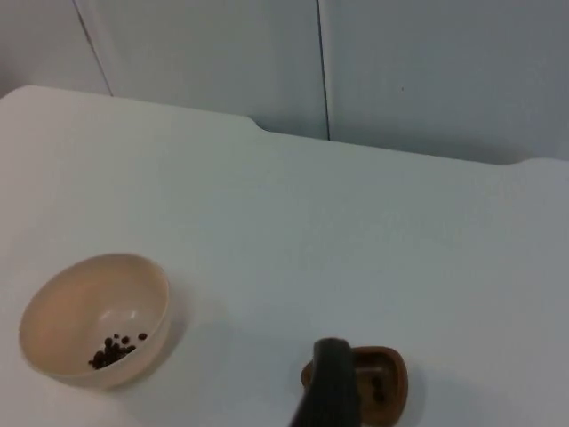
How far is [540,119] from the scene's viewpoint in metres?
0.66

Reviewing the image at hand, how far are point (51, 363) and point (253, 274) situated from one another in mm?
225

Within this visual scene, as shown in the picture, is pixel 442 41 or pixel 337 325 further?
pixel 442 41

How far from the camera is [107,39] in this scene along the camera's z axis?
0.85m

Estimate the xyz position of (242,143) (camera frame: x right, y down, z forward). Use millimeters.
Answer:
(-61, -127, 803)

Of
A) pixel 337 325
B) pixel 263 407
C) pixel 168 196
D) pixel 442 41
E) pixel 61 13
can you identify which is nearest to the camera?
pixel 263 407

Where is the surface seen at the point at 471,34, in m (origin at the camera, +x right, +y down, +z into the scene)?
(0.211, -0.218, 0.613)

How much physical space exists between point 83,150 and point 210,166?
220 mm

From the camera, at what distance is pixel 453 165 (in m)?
0.71

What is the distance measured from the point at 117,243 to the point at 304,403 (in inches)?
25.00

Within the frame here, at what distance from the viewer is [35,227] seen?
28.71 inches

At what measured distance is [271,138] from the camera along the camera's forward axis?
804 millimetres

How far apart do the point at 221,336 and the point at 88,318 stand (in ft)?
0.48

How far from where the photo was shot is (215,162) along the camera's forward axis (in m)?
0.78

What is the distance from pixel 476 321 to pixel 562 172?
0.26 meters

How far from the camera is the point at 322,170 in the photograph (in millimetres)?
736

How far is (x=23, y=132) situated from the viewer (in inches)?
35.57

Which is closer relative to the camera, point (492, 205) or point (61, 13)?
point (492, 205)

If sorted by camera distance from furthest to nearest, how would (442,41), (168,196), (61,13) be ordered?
(61,13)
(168,196)
(442,41)

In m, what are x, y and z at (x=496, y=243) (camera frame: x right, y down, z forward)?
(0.236, 0.016, 0.606)

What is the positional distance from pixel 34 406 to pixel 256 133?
1.543 ft

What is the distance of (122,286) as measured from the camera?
589 mm
